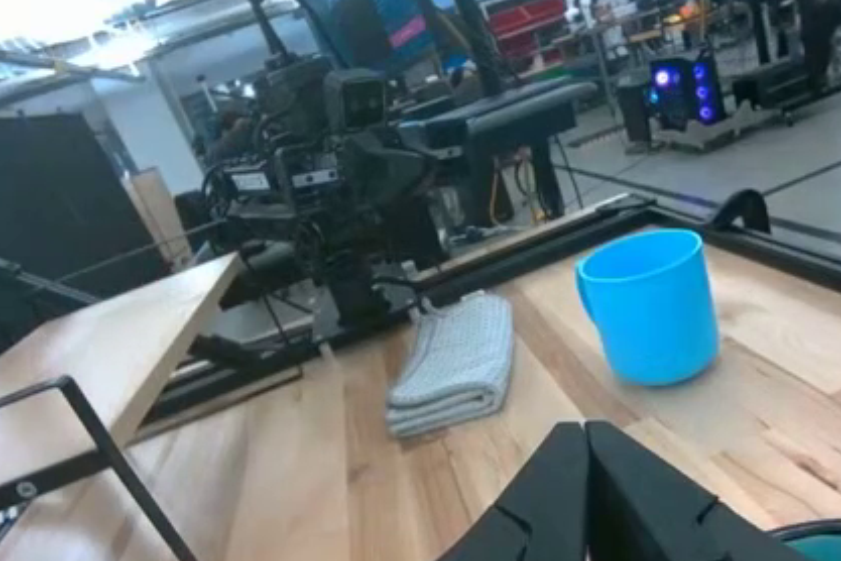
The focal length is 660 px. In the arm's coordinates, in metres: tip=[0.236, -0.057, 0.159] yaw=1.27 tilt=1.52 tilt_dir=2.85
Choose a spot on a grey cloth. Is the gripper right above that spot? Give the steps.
Grey cloth: at (454, 382)
Where the gripper would land: below the picture
Error right in the picture ≈ -0.100 m
Error up in the picture ≈ 0.360 m
Picture right, in the arm's axes = (cos(yaw), sin(yaw)) = (cos(1.27), sin(1.27)) = (0.296, 0.955)
Picture up, in the arm's axes = (-sin(yaw), cos(yaw)) = (-0.955, 0.296)
Move = error right * picture right + error up * picture up = -0.100 * (0.296, 0.955) + 0.360 * (-0.955, 0.296) = (-0.373, 0.011) m
New position = tip + move = (0.236, -0.057) + (-0.373, 0.011) = (-0.137, -0.046) m
Distance to move = sqrt((-0.373)^2 + 0.011^2) = 0.373 m
Lined up (within 0.02 m)? 0.373 >= 0.02, so no
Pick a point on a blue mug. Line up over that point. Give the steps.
Blue mug: at (642, 277)
Where the gripper would land: below the picture
Error right in the picture ≈ 0.050 m
Error up in the picture ≈ 0.305 m
Picture right, in the arm's axes = (cos(yaw), sin(yaw)) = (cos(1.27), sin(1.27)) = (0.296, 0.955)
Picture up, in the arm's axes = (-sin(yaw), cos(yaw)) = (-0.955, 0.296)
Move = error right * picture right + error up * picture up = 0.050 * (0.296, 0.955) + 0.305 * (-0.955, 0.296) = (-0.276, 0.138) m
New position = tip + move = (0.236, -0.057) + (-0.276, 0.138) = (-0.040, 0.081) m
Distance to move = sqrt((-0.276)^2 + 0.138^2) = 0.309 m
Already lined up (within 0.02 m)? 0.309 >= 0.02, so no
